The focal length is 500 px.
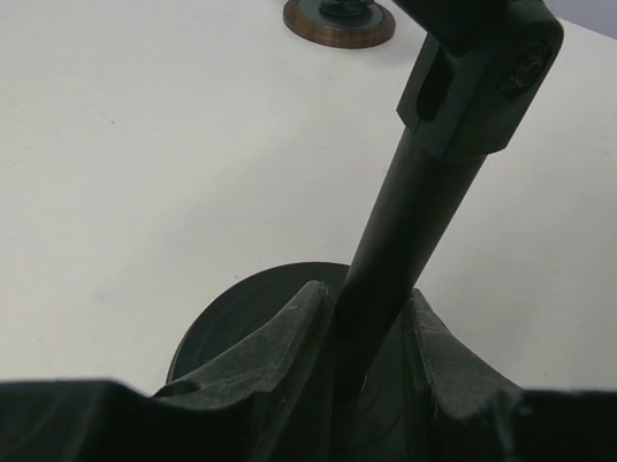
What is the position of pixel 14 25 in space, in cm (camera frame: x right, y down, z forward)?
(-20.1, -14.2, 37.9)

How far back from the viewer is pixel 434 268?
244mm

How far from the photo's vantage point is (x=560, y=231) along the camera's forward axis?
0.27 metres

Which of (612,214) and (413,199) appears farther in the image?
(612,214)

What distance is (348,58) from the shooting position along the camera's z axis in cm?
38.1

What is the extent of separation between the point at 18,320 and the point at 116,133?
125 millimetres

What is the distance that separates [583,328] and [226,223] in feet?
0.60

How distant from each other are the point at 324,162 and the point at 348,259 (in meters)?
0.07

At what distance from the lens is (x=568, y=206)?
27.9 cm

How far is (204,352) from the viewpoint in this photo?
0.672ft

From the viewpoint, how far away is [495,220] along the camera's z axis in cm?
26.8

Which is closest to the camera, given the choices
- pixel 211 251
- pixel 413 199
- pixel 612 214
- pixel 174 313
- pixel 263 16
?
pixel 413 199

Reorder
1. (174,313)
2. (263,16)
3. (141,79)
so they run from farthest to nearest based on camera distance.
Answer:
1. (263,16)
2. (141,79)
3. (174,313)

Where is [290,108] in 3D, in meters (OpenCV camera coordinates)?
(-0.010, -0.080, 0.330)

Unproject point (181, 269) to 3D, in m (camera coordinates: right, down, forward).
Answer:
(-0.057, 0.018, 0.239)

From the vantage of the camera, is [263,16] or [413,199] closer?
[413,199]

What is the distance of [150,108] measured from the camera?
1.055 feet

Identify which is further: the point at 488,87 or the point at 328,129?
the point at 328,129

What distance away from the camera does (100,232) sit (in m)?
0.25

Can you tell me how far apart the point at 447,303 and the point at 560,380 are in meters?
0.06

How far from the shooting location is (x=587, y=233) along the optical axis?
0.27 m

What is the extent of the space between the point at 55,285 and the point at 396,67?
27.1 centimetres
